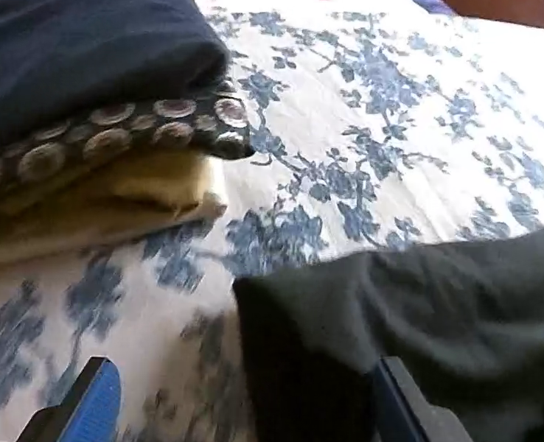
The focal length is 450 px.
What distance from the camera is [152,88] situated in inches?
6.09

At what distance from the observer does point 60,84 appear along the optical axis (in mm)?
146

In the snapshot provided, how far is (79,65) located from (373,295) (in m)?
0.133

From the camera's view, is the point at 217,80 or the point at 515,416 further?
the point at 217,80

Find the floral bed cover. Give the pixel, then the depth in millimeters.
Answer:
[403,112], 262 millimeters

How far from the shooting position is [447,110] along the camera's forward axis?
272 mm

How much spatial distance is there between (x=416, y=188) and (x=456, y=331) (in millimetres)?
86

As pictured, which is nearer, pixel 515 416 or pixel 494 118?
pixel 515 416

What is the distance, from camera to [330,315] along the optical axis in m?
0.139

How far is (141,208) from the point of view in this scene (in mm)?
169

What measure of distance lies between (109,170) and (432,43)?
30.1 centimetres

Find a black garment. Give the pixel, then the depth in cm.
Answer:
(513,334), 15.2 cm

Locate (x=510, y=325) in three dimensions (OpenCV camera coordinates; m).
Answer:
(0.092, 0.038, 0.156)

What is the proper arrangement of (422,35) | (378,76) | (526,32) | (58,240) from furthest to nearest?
(526,32), (422,35), (378,76), (58,240)

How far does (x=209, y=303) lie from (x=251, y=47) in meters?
0.194

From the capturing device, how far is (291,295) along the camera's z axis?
14.4cm

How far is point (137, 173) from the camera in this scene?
15.7cm

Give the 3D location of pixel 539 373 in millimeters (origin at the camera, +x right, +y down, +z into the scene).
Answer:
(101, 54, 143)

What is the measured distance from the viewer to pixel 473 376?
139 mm
